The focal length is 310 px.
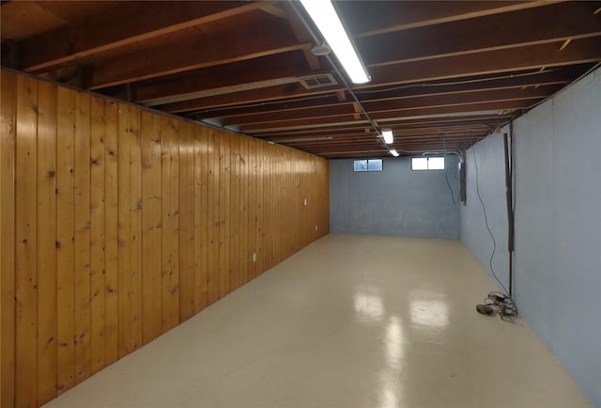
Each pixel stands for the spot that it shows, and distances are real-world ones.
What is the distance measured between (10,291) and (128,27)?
169cm

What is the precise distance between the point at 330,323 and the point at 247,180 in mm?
2323

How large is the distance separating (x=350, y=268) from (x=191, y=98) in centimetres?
384

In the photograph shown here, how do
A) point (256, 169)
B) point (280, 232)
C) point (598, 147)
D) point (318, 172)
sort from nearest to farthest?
point (598, 147), point (256, 169), point (280, 232), point (318, 172)

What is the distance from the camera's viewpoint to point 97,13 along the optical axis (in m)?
1.64

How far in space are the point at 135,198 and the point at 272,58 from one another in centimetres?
167

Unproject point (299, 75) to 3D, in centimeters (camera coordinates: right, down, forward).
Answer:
(-1, -90, 216)

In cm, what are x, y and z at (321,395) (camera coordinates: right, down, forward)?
(14, 130, 208)

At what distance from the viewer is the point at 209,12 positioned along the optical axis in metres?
1.41

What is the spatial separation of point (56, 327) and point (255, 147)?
3.32m

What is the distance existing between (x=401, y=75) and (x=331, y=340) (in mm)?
2323

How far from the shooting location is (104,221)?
7.92ft

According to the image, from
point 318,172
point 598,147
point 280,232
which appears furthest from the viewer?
point 318,172

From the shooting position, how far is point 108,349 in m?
2.46

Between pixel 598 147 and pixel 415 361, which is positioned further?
pixel 415 361

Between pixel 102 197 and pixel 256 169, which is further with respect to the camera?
pixel 256 169

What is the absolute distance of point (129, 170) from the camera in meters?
2.61

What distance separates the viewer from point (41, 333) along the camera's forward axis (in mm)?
2002

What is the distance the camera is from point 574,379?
7.13ft

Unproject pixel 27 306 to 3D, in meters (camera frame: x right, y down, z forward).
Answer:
(-1.71, 0.65, 1.92)

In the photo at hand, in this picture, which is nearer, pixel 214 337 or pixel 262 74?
pixel 262 74

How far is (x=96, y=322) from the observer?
7.75ft

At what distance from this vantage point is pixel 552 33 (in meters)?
1.63
